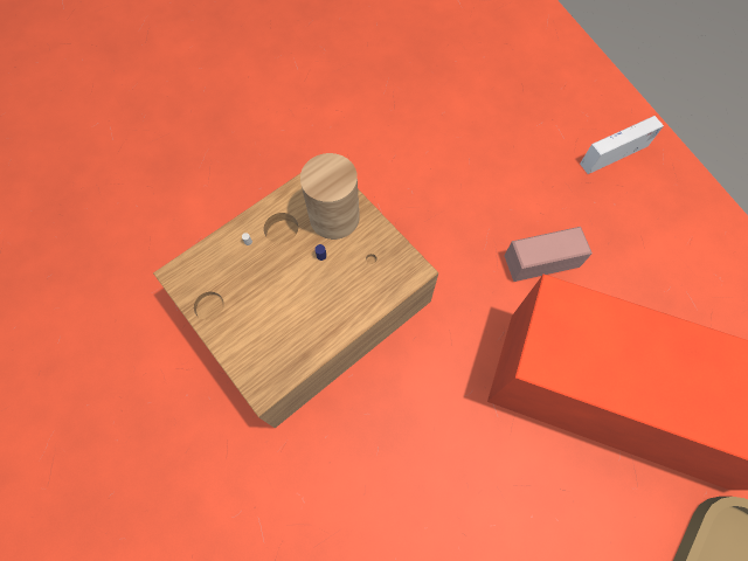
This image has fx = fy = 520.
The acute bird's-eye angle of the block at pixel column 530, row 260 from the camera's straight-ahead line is 77°.
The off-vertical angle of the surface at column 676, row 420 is 90°.
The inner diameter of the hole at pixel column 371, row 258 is 0.8 cm.
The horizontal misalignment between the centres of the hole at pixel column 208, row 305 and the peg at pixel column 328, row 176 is 10.3 cm.
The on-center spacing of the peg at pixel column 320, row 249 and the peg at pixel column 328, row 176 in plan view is 3.1 cm.
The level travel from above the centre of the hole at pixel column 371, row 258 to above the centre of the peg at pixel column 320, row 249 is 3.4 cm.
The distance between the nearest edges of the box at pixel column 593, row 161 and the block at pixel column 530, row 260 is 6.8 cm.
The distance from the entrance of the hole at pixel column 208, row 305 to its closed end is 0.6 cm.
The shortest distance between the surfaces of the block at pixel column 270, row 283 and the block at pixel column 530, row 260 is 6.6 cm.
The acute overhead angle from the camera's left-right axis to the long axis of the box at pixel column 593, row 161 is 27°.
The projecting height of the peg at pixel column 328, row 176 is 5.0 cm.
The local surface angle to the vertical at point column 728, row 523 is 90°.
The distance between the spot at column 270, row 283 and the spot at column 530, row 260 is 18.7 cm.
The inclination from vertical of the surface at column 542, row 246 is 90°.
